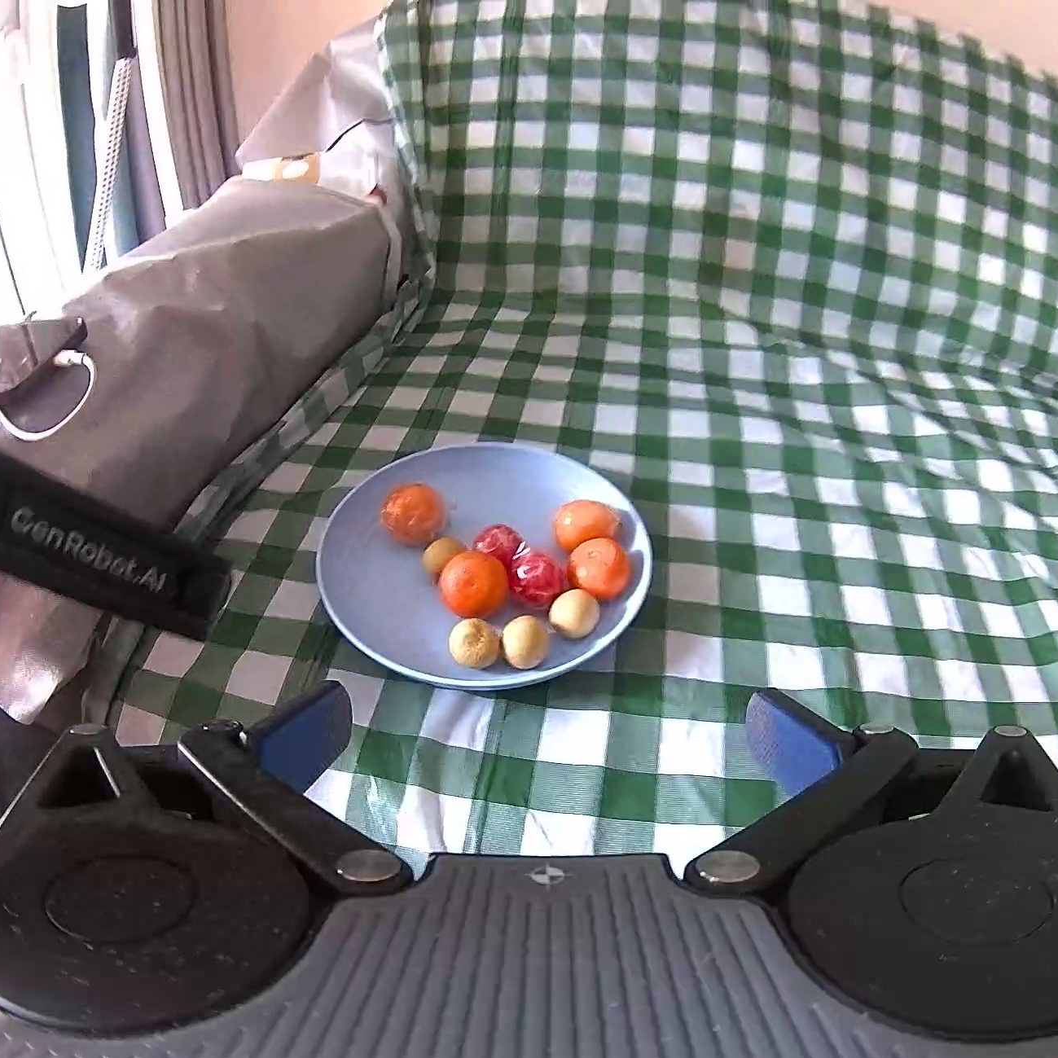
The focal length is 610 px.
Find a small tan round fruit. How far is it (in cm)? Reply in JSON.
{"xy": [472, 641], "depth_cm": 31.0}
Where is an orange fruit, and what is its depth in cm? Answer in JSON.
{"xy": [472, 582], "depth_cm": 33.0}
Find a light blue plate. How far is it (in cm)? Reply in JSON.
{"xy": [377, 593], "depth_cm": 34.9}
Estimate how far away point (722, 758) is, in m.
0.29
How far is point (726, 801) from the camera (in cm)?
27.2
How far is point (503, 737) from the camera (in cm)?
29.8
